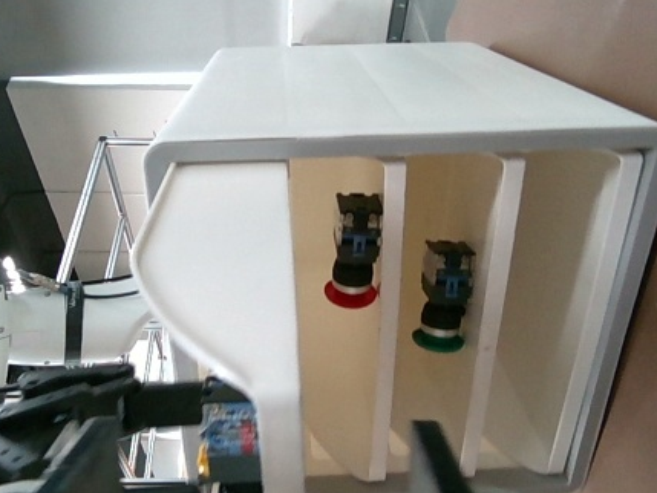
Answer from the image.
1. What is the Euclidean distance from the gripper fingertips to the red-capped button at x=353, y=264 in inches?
10.2
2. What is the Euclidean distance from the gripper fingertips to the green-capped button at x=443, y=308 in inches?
11.5
